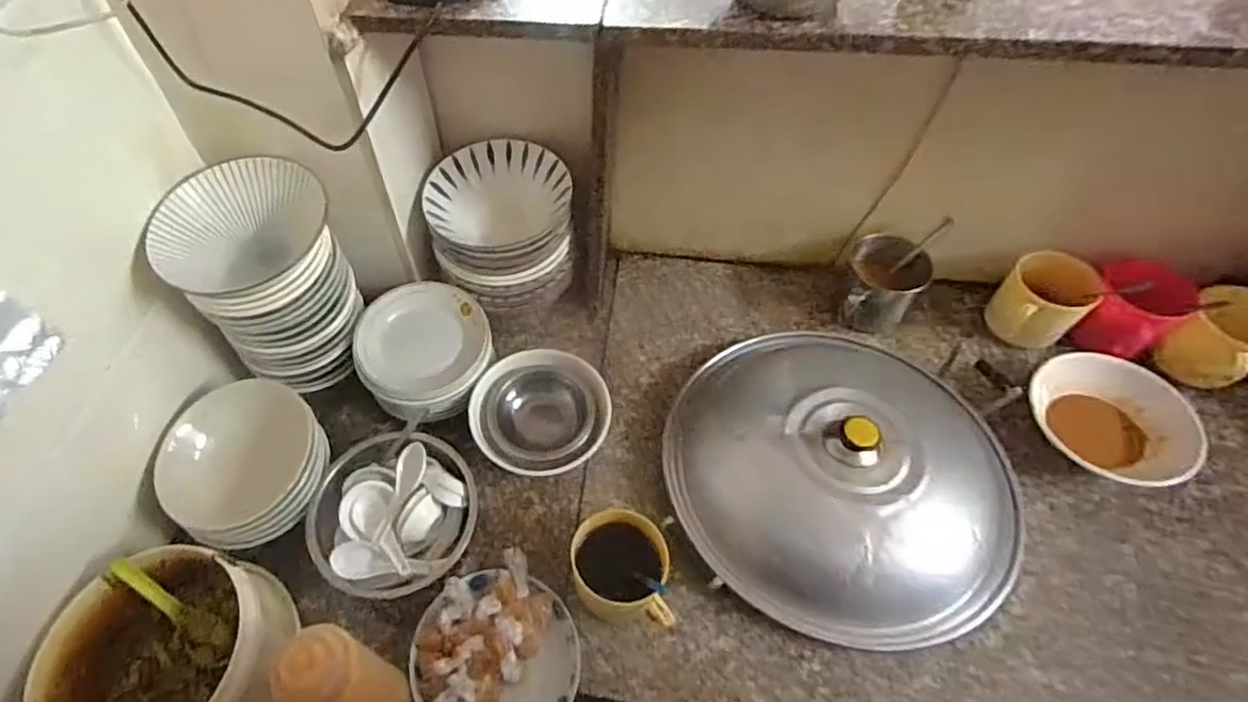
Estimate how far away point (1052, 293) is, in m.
0.794
